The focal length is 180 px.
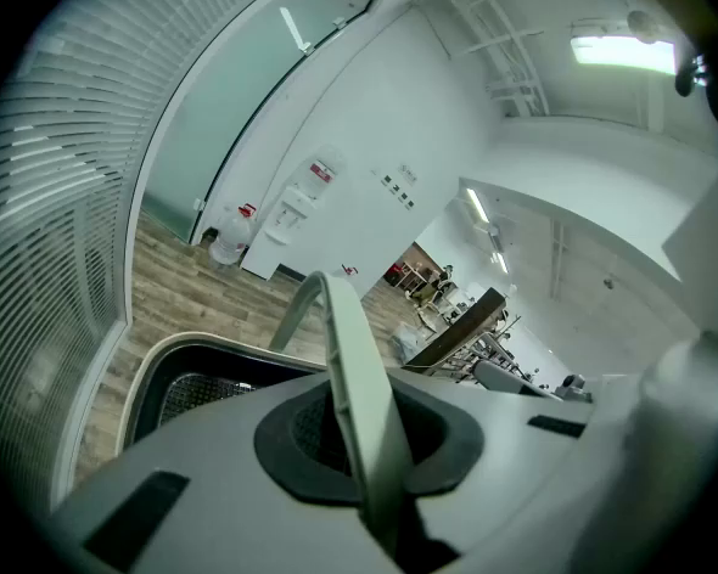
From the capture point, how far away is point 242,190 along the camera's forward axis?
1283 mm

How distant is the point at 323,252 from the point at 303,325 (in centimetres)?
77.1

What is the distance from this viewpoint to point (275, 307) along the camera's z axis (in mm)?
1445

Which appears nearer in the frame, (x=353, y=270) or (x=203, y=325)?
(x=203, y=325)

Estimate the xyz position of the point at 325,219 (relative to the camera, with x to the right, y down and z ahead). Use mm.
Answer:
(-319, -642, 1662)

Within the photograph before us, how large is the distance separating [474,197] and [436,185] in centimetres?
193.4

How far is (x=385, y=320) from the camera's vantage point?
9.340 feet

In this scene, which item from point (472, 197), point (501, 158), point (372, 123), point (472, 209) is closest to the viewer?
point (372, 123)

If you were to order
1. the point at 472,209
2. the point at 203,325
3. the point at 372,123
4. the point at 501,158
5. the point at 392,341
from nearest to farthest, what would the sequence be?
1. the point at 203,325
2. the point at 372,123
3. the point at 501,158
4. the point at 392,341
5. the point at 472,209

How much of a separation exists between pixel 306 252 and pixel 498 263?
17.791 feet

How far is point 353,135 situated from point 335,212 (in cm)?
69.9

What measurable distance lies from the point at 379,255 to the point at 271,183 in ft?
4.348

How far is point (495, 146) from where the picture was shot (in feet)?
4.929

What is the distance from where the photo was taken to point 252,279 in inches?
58.25

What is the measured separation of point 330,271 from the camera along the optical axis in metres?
2.025

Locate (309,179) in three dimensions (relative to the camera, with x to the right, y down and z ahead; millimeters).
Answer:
(-373, -810, 1235)

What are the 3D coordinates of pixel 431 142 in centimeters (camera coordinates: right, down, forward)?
(70.4, -141.1, 143.5)

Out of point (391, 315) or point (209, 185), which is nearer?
point (209, 185)

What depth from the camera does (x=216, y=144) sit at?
2.767ft

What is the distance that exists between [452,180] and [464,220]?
9.832 ft

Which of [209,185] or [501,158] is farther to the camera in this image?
[501,158]

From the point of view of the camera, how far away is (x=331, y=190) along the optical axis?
4.964 ft

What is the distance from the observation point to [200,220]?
109.9cm
